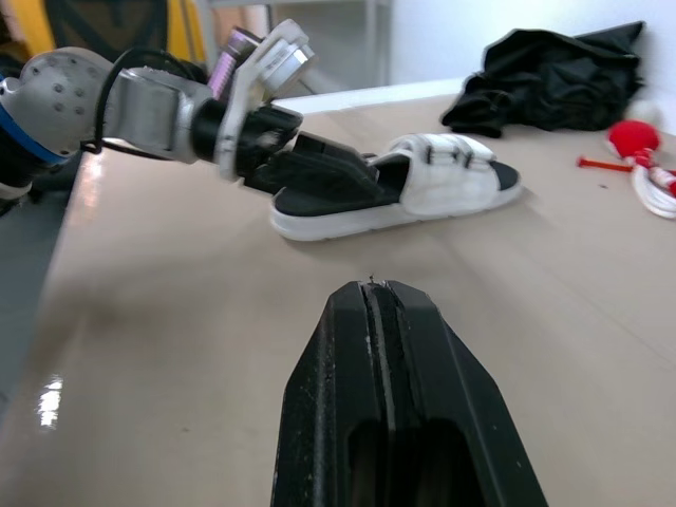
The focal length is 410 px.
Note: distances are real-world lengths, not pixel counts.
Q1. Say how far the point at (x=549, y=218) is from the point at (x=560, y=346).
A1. 16.7 cm

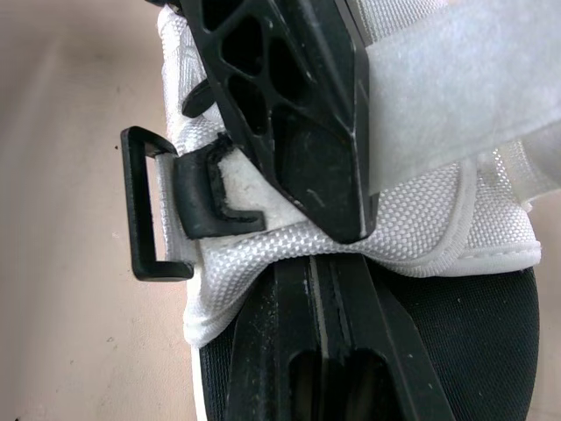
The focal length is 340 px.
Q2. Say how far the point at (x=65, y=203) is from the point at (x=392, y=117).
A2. 11.2 cm

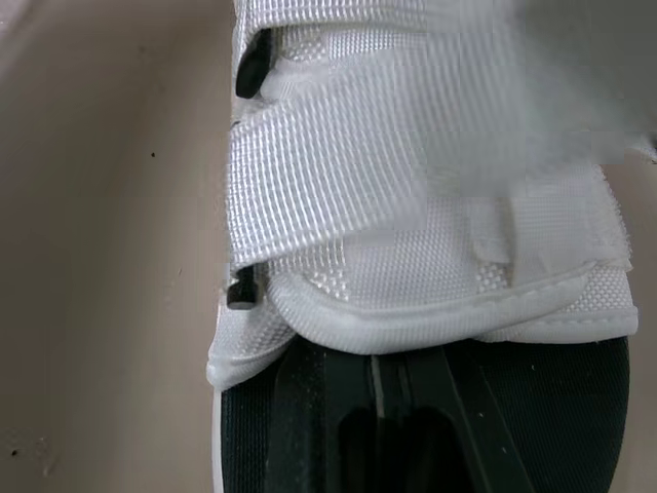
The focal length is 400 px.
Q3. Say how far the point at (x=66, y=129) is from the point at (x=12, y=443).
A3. 9.6 cm

